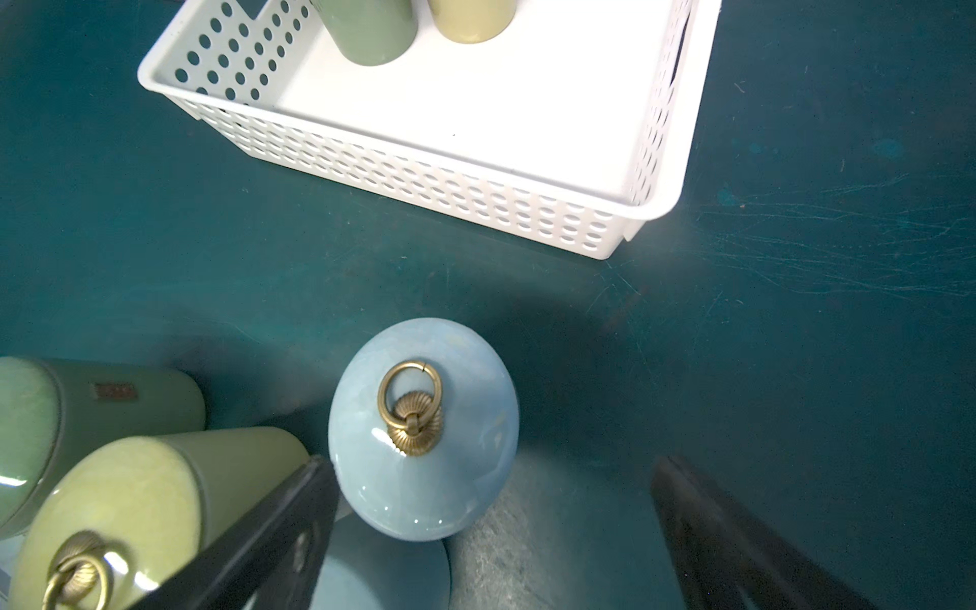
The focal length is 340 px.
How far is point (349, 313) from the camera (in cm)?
25.2
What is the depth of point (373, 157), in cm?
21.4
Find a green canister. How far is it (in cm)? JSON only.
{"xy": [371, 28], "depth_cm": 28.2}
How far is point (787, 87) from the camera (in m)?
0.27
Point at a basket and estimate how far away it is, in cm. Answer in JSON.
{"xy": [530, 132], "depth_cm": 28.2}
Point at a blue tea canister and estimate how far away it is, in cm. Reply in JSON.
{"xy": [425, 403], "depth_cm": 13.5}
